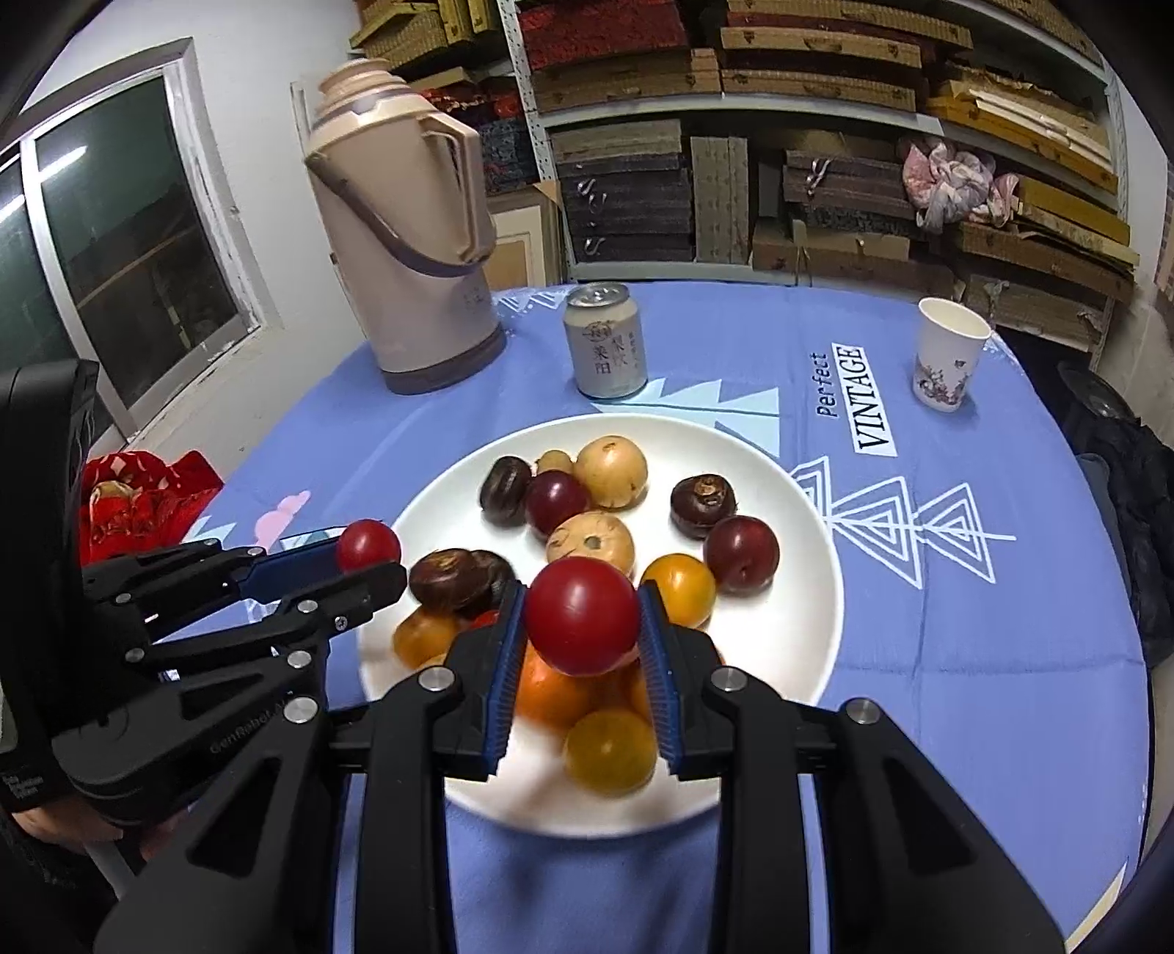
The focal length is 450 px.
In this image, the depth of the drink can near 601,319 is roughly 34.0 cm.
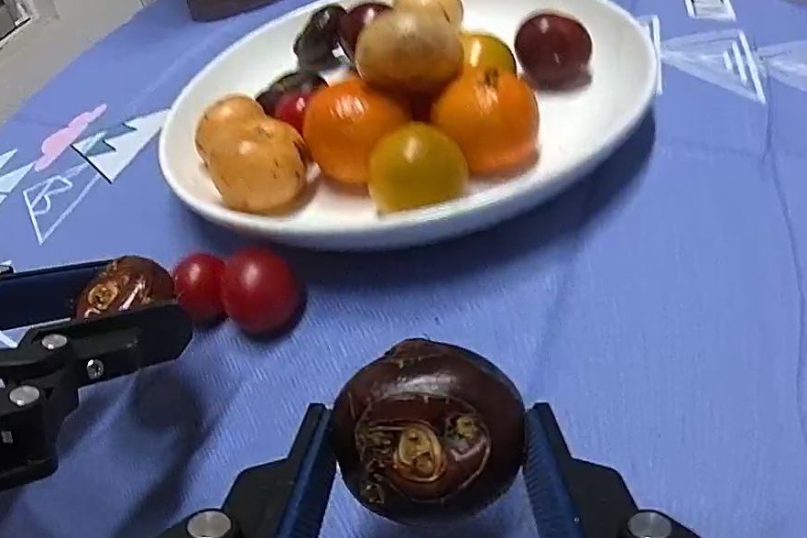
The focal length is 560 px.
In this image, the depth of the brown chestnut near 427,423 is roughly 10.7 cm.
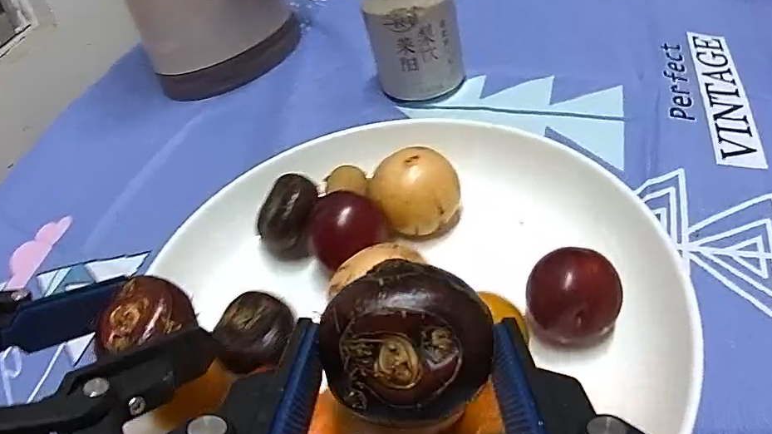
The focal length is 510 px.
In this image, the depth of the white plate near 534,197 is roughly 26.0 cm.
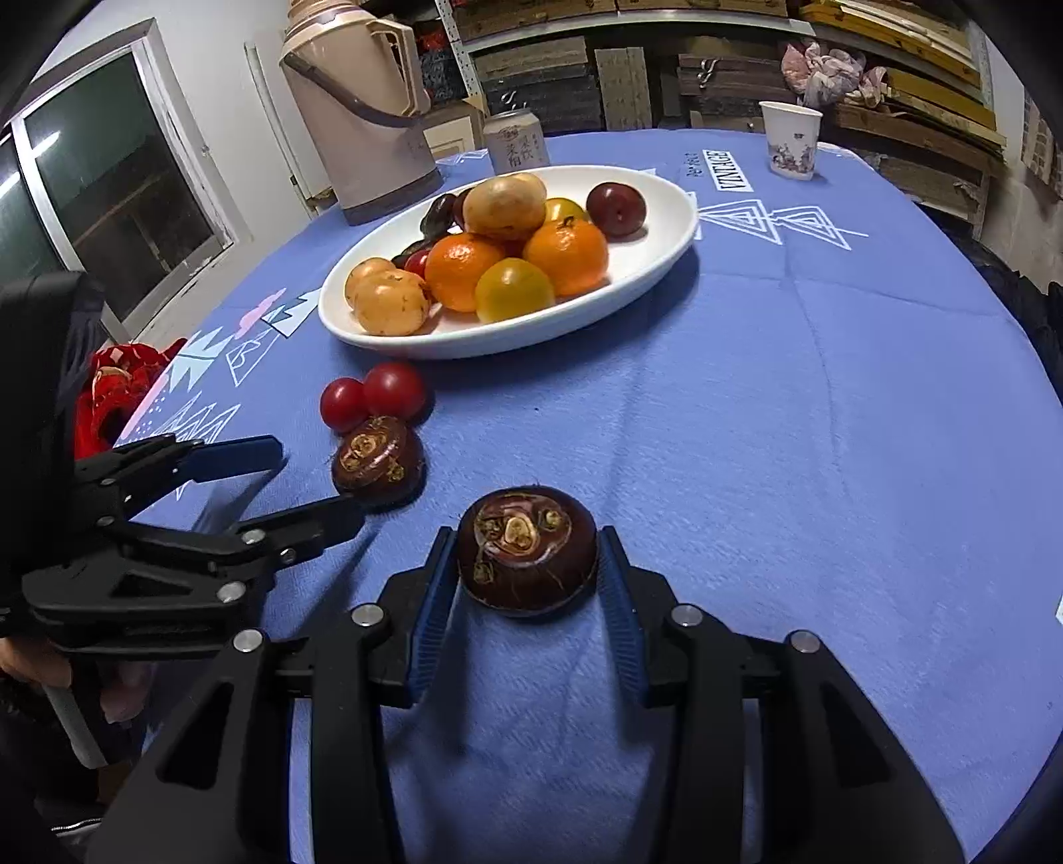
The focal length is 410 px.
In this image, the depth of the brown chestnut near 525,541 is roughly 10.8 cm.
